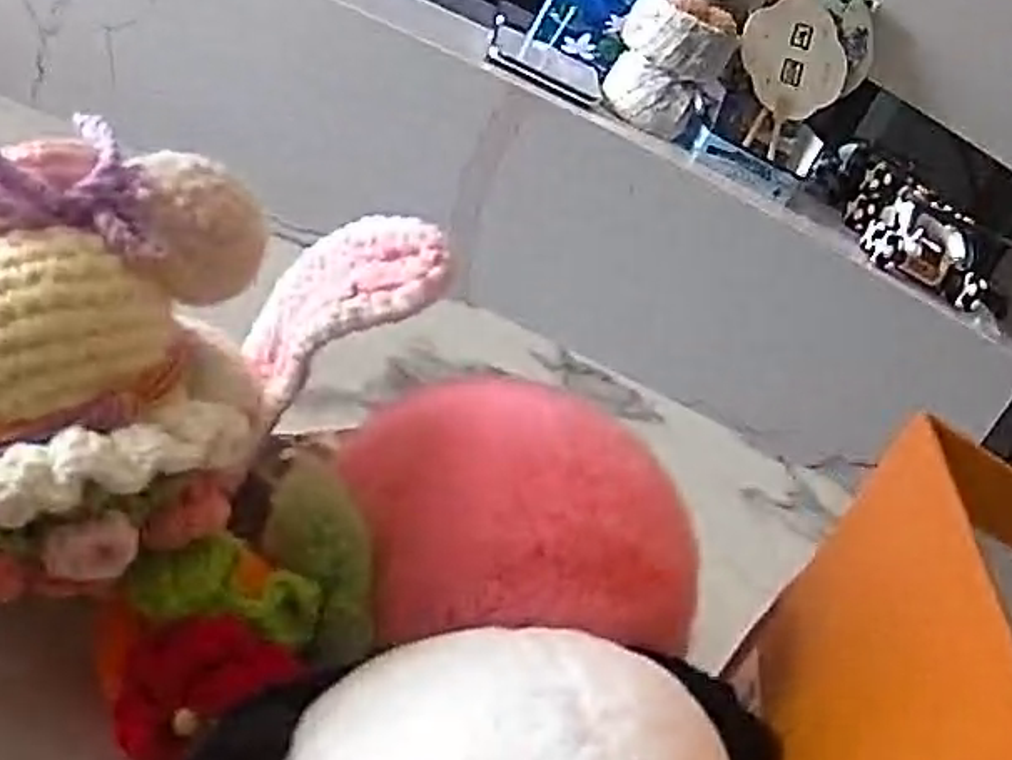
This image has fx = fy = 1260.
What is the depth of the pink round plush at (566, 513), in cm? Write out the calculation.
True span ≈ 6.5 cm
Edges: (359, 507), (688, 518)
Span in pixels = √((688 − 359)² + (518 − 507)²) = 329 px
Depth = focal length × true span ÷ span in pixels = 1260 × 6.5 ÷ 329 = 24.9 cm
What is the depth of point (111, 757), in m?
0.236
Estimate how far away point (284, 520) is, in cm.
23.3
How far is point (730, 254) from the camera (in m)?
1.477
